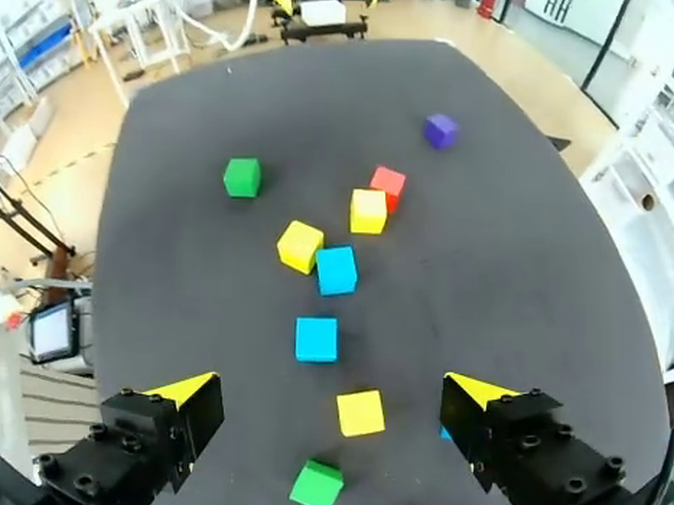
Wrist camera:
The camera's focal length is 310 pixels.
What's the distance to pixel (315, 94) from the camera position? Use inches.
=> 16.0
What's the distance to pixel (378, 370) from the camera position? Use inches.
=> 9.3
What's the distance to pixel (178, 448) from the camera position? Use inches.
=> 2.5
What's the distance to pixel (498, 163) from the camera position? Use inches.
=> 14.1
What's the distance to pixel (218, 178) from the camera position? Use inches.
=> 12.9
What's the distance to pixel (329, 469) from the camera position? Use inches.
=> 7.4
